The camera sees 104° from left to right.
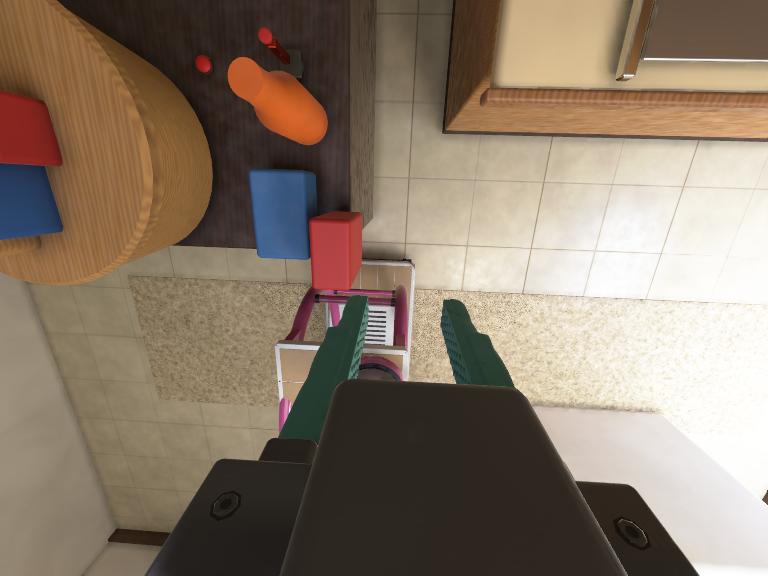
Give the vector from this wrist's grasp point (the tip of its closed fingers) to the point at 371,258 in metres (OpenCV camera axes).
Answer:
(-0.081, -0.176, 1.480)

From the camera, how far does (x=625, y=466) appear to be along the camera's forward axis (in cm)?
157.3

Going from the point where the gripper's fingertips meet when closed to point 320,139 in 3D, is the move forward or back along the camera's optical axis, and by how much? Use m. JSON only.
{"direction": "forward", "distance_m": 0.605}

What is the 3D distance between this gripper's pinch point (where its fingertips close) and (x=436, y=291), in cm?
166.6

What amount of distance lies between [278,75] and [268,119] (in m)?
0.08

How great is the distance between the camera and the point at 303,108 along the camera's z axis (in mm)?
590

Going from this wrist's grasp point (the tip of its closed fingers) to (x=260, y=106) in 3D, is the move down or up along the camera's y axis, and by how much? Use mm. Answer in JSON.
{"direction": "up", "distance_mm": 326}

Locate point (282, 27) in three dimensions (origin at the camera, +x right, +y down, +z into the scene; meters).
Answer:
(-0.241, -0.617, 0.705)

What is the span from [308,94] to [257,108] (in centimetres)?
13.8

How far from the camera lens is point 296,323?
3.227 ft

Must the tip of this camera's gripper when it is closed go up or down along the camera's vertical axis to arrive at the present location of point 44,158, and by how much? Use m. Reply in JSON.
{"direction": "up", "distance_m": 0.243}

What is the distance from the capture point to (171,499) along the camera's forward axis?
99.65 inches

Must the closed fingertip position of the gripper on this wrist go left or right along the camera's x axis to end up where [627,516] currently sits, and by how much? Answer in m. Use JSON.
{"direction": "right", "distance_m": 0.030}

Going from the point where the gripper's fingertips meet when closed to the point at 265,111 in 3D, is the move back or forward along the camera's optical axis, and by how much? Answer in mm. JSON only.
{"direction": "forward", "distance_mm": 369}

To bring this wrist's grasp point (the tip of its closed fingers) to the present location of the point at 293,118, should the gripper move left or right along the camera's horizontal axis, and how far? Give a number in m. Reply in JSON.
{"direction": "left", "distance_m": 0.190}

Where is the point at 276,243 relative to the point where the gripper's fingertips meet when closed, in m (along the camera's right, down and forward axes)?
(-0.286, -0.127, 0.592)

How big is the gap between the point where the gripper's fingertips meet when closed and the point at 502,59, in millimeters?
763

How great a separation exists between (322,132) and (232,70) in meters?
0.30

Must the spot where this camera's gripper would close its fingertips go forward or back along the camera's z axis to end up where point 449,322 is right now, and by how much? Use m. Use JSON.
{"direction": "back", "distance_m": 0.025}

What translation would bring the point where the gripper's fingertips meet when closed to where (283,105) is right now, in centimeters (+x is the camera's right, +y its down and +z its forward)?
(-19.6, -34.8, 37.8)
